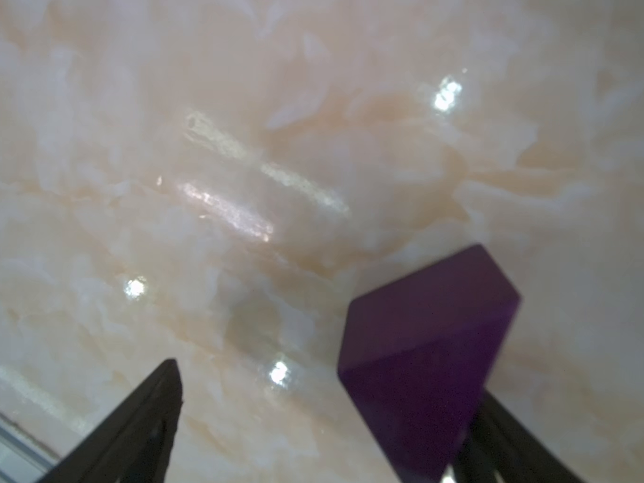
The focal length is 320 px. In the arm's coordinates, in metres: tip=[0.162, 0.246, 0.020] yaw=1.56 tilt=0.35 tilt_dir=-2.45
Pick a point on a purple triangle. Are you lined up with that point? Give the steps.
Purple triangle: pixel (427, 327)
Spot straight below the gripper: (318, 356)
Error right in the image ≈ 0.030 m
Error up in the image ≈ 0.029 m
Image right, in the arm's axes = (cos(yaw), sin(yaw)) = (cos(1.56), sin(1.56)) = (0.011, 1.000)
Image up, in the arm's axes = (-sin(yaw), cos(yaw)) = (-1.000, 0.011)
Move = error right × image right + error up × image up = 0.030 × (0.011, 1.000) + 0.029 × (-1.000, 0.011) = (-0.029, 0.030) m
New position = tip + move = (0.162, 0.246) + (-0.029, 0.030) = (0.133, 0.276) m
Distance to move = √((-0.029)² + 0.030²) = 0.042 m
Lined up (within 0.02 m)? 0.042 ≥ 0.02, so no
